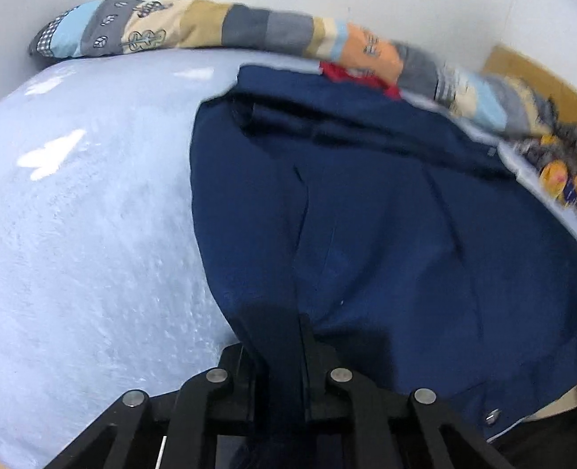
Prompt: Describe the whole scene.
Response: A large piece of navy fabric, which looks like a garment, is spread over a pale blue sheet with white shapes on it. A patterned, multicoloured padded item runs along the far edge. Black gripper parts with metal screws are visible at the bottom of the view.

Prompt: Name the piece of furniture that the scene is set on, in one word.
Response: Bed

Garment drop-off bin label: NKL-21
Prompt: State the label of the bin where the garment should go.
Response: Bin NKL-21

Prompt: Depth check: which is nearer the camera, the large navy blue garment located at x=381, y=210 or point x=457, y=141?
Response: The large navy blue garment located at x=381, y=210 is in front.

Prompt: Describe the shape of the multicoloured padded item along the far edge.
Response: It is long and rounded, like a bolster or padded bumper.

